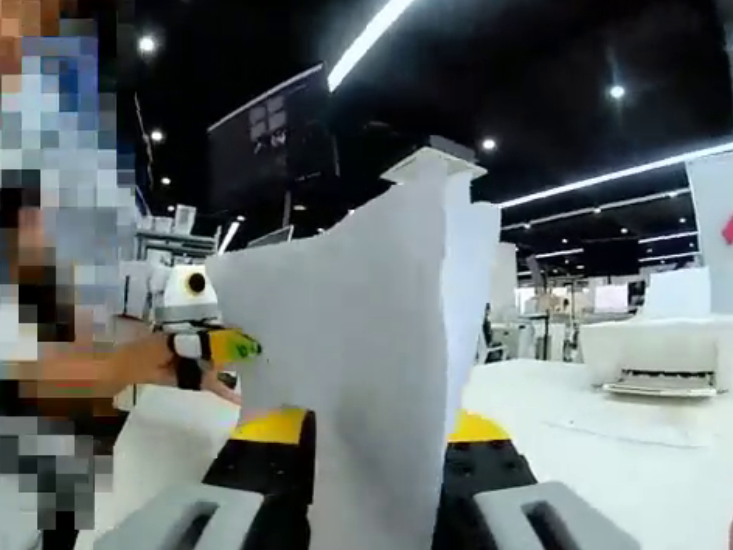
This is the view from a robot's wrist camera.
Please determine how far apart pixel (482, 146) and pixel (235, 145) are.
A) 180 centimetres
B) 311 centimetres
B
Distance from pixel (402, 22) to pixel (190, 238)?
A) 650 centimetres
B) 237 centimetres
C) 393 centimetres
C
please estimate depth for pixel (402, 22)
A) 180 centimetres
B) 321 centimetres
A
distance from camera to pixel (477, 104)?
A) 143 centimetres
B) 267 centimetres
C) 499 centimetres
D) 76 centimetres
B
the camera and pixel (235, 145) more than 56 centimetres apart?
A) No
B) Yes
B
Work out how far pixel (190, 238) is from the camera's viewpoint.
A) 59 centimetres
B) 422 centimetres
C) 219 centimetres
D) 113 centimetres
B
